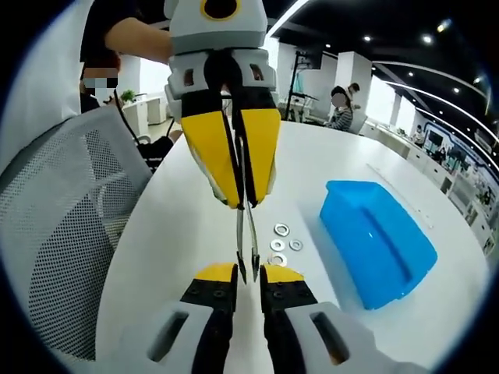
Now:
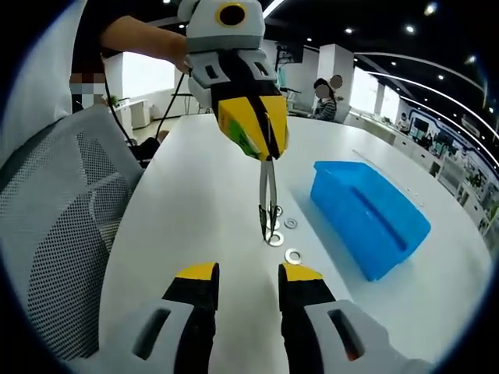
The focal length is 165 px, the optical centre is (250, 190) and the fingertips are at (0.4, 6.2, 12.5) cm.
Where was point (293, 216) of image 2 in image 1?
[300, 237]
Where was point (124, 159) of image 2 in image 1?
[131, 159]
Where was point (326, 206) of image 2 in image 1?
[334, 229]
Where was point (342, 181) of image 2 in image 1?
[353, 202]
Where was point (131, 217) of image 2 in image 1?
[136, 221]
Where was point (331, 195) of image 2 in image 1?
[341, 217]
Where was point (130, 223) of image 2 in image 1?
[135, 226]
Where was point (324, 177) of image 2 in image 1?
[335, 198]
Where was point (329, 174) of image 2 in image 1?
[340, 194]
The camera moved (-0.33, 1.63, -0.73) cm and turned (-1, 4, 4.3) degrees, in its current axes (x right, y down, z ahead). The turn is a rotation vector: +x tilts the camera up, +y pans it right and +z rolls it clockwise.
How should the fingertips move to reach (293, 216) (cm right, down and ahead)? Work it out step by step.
Match in image 1: (300, 237)
Lens distortion: too large to triangulate
Depth ≈ 19.6 cm
Right of the camera ≈ 5.3 cm
Down from the camera ≈ 3.2 cm
From the fingertips = (right, down, depth) − fingertips = (5.3, 3.2, 19.6) − (0.4, 6.2, 12.5) = (4.9, -3.0, 7.1) cm
Is that point where the fingertips would close? no
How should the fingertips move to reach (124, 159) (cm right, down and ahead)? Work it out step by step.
Match in image 1: (131, 159)
Lens distortion: too large to triangulate
Depth ≈ 22.0 cm
Right of the camera ≈ -21.8 cm
Down from the camera ≈ -5.3 cm
From the fingertips = (right, down, depth) − fingertips = (-21.8, -5.3, 22.0) − (0.4, 6.2, 12.5) = (-22.2, -11.5, 9.5) cm
Is that point where the fingertips would close? no
